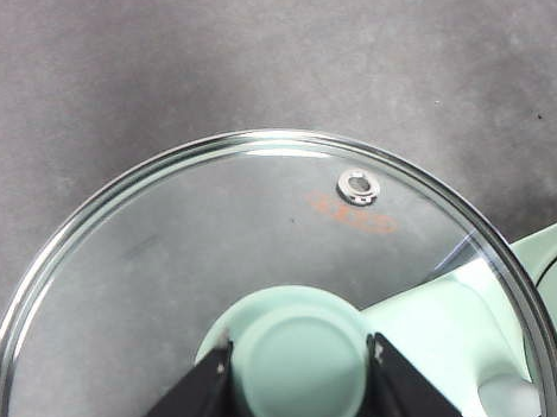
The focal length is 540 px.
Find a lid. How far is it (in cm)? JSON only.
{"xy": [266, 227], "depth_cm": 38.5}
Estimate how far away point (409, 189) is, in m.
0.17
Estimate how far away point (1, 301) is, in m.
0.36
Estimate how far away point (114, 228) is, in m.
0.35
